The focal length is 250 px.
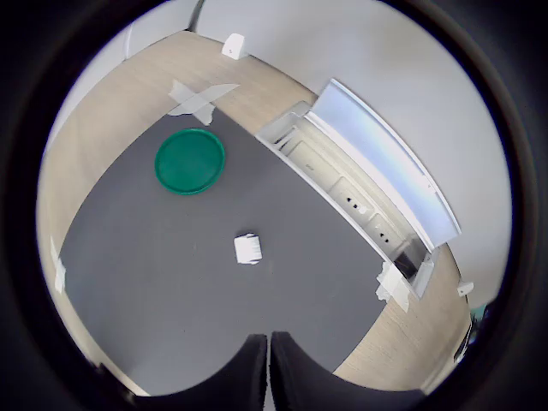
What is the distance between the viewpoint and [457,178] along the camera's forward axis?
22.6 cm

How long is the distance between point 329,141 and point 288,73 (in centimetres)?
13.2

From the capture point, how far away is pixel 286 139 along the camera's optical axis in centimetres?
31.5

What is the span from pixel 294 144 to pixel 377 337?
0.976 ft

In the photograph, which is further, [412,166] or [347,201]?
[347,201]

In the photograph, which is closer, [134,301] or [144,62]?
[134,301]

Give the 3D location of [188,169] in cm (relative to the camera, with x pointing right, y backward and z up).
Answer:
(-9.9, -25.6, 4.9)

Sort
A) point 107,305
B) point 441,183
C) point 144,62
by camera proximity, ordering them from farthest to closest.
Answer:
1. point 144,62
2. point 441,183
3. point 107,305

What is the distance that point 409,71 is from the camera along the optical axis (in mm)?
176

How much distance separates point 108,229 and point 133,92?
0.773ft

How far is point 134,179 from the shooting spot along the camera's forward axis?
237 millimetres

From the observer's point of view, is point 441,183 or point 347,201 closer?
point 441,183

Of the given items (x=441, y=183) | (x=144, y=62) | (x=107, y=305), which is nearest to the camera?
(x=107, y=305)

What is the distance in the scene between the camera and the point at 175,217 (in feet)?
0.786

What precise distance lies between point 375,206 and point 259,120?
0.244m

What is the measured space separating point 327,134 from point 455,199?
0.233 m

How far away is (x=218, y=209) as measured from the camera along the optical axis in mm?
254

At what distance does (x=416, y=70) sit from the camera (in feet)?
0.541

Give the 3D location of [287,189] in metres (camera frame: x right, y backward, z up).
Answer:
(0.012, -0.280, 0.026)

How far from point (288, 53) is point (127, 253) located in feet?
1.148

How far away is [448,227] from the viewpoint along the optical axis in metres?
0.276

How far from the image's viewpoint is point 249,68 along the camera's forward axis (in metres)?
0.334

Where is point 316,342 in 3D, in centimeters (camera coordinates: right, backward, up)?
(4.6, -23.4, -14.9)
